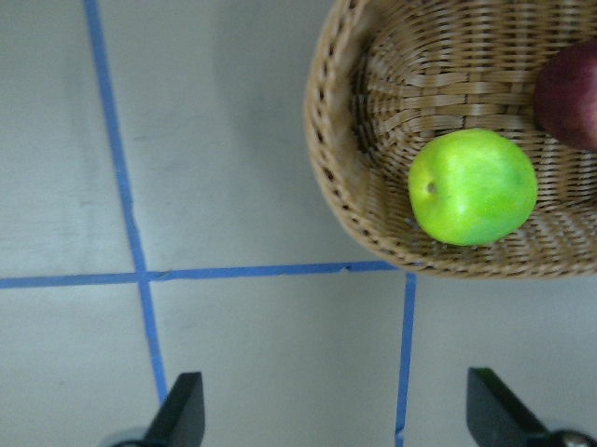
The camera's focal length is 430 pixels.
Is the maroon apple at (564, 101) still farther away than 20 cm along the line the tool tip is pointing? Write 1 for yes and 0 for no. 0
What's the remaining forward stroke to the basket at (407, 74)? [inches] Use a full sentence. The remaining forward travel before the fingers are even with the basket at (407, 74) is 7.2 in.
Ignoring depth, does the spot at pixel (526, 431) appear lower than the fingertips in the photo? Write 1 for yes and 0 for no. 1.
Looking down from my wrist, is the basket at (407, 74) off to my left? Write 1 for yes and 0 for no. 0
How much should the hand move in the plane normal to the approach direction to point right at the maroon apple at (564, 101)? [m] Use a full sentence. Aligning the claw with the maroon apple at (564, 101) in the gripper frame takes 0.166 m right and 0.128 m up.
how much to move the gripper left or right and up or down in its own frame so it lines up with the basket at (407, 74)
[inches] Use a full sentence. The in-plane displacement from the gripper axis to the basket at (407, 74) amounts to 2.7 in right and 6.2 in up.
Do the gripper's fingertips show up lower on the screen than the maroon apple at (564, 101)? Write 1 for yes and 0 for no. 1.
